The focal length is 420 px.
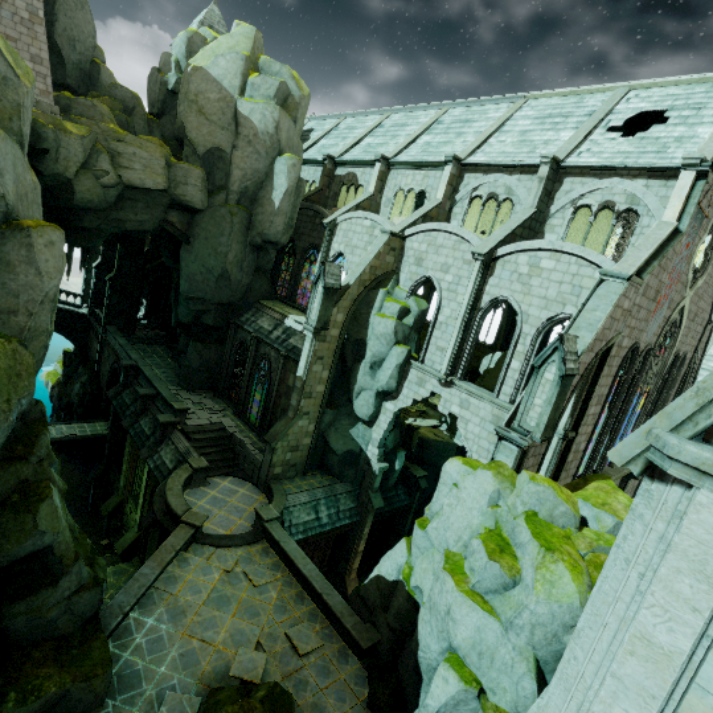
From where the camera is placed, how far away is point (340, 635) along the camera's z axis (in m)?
16.4

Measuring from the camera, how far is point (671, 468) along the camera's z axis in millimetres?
3603

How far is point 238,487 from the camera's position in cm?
2349

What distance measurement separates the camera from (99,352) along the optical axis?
3774 cm

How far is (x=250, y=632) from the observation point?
601 inches

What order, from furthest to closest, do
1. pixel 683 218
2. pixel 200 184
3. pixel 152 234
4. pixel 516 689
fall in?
pixel 152 234
pixel 200 184
pixel 683 218
pixel 516 689

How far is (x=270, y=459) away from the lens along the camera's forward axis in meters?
23.1

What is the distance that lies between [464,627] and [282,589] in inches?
334

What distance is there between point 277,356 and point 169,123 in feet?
74.0

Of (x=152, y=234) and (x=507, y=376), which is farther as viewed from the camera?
(x=152, y=234)

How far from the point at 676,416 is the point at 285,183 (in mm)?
25774

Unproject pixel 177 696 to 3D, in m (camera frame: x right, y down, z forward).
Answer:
(-5.27, 9.94, 12.48)

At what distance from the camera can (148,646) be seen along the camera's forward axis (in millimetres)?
13765

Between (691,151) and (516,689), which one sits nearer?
(516,689)

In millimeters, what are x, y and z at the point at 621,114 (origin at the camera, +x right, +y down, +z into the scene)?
(13618, -12566, 22173)

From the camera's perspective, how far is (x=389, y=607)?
52.6 feet

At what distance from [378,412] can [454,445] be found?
427 inches

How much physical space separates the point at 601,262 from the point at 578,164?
6.63 m

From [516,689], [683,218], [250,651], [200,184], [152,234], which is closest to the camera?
[516,689]

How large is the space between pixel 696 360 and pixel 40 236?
3684 cm

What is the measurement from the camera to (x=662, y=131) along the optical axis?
20050 millimetres

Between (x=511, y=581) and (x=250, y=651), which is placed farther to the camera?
(x=250, y=651)

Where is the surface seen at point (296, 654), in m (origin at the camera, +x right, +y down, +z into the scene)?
(-2.14, 10.44, 15.11)
